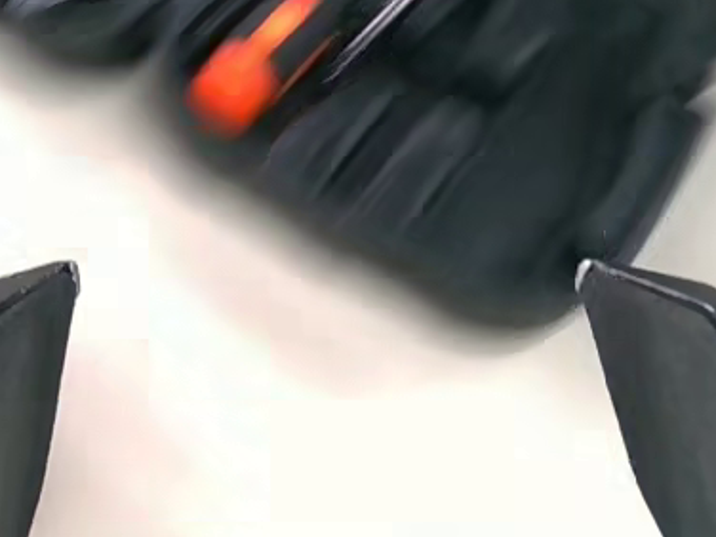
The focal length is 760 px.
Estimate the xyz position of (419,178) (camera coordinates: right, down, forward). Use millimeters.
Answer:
(16, -25, 210)

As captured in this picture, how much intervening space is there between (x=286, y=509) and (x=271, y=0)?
148 mm

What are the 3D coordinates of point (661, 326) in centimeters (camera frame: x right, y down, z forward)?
(3.4, 0.6, 8.8)

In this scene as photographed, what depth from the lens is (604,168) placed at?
231mm

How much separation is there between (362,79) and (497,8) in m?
0.056

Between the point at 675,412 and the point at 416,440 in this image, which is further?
the point at 416,440

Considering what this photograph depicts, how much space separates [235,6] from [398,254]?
0.308ft

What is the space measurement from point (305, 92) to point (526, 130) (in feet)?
0.239

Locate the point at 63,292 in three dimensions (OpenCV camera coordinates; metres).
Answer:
(-0.039, 0.003, 0.097)

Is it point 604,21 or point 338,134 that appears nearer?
point 338,134

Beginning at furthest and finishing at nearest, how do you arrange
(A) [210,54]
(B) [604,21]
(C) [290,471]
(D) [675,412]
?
(B) [604,21], (A) [210,54], (C) [290,471], (D) [675,412]

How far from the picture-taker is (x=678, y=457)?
8.5cm

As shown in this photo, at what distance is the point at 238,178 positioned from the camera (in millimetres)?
200

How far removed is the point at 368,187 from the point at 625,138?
8.5 cm

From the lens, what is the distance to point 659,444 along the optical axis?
88mm

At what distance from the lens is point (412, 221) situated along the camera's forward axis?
0.201m

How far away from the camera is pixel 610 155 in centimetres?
23.4

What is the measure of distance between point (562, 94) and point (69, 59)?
15.8 centimetres

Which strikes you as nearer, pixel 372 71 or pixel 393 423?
pixel 393 423

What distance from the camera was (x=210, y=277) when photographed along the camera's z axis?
0.660ft

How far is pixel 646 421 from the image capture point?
91 millimetres

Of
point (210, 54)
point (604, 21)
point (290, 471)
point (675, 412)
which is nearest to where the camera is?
point (675, 412)

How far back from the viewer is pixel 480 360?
208 millimetres
